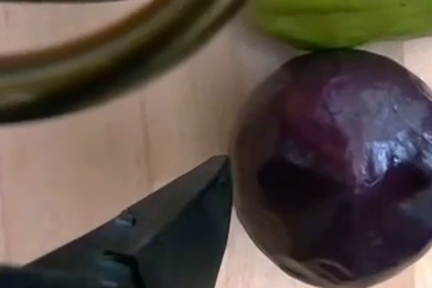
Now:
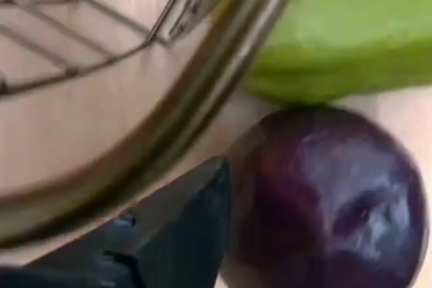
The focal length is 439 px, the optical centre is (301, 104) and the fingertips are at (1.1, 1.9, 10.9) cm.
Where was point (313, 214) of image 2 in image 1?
[340, 158]
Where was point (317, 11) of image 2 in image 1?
out of view
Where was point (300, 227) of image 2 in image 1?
[325, 172]
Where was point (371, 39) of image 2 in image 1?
out of view
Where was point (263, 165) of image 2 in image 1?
[287, 108]
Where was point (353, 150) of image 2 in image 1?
[382, 94]
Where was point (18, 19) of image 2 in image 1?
out of view
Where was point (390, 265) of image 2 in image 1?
[419, 214]
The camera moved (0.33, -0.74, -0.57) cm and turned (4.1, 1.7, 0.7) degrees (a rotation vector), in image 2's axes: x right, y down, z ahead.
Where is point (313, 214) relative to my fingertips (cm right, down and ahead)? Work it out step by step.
Match in image 1: (340, 158)
Lens distortion: small
Without the rotation = (340, 158) rotated by (-4.1, -1.7, -0.7) degrees = (328, 190)
Parallax in y = 190 - 214 = -24 px
Pixels from centre = 190 - 104 = 86 px
Depth = (focal length · move down - pixels from centre · move ahead) / parallax = (439 · (-0.74) - 86 · (-0.57)) / (-24) = (-324.86 - (-49.02)) / (-24) = -275.84 / (-24) = 11.5 cm
Right of the camera = (x - centre x) · depth / focal length = (313 - 301) · 11.5 / 439 = 0.3 cm
Down from the camera = (y - centre y) · depth / focal length = (214 - 104) · 11.5 / 439 = 2.9 cm
Offset = (right, down, depth) - fingertips = (0.3, 2.9, 11.5) - (1.1, 1.9, 10.9) = (-0.8, 1.0, 0.6) cm
Would closing now pinch that exact spot? maybe
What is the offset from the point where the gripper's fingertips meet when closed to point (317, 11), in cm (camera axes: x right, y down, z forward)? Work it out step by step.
Match in image 1: out of view, so can't triangulate
Depth ≈ 12.3 cm
Right of the camera = (x - centre x) · depth / focal length = (317 - 301) · 12.3 / 439 = 0.4 cm
Down from the camera = (y - centre y) · depth / focal length = (11 - 104) · 12.3 / 439 = -2.6 cm
Offset = (right, down, depth) - fingertips = (0.4, -2.6, 12.3) - (1.1, 1.9, 10.9) = (-0.7, -4.5, 1.4) cm
Would closing now pinch that exact spot? no
